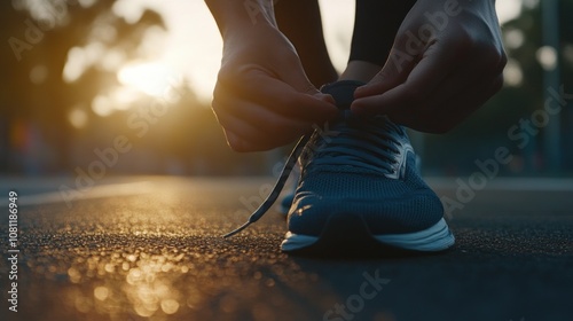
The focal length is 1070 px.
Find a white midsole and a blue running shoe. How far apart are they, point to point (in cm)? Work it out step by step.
White midsole: at (395, 241), depth ≈ 64.5 cm
Blue running shoe: at (359, 188), depth ≈ 68.1 cm
Gap in the image plane ≈ 3.7 cm
Depth gap = 68.1 - 64.5 = 3.6 cm
Distance = √(gap in the image plane² + depth gap²) = √(3.7² + 3.6²) = 5.2 cm
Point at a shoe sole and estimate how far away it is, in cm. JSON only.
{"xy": [368, 242], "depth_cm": 62.9}
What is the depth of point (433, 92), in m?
0.653
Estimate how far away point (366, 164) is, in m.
0.708
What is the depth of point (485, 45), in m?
0.651
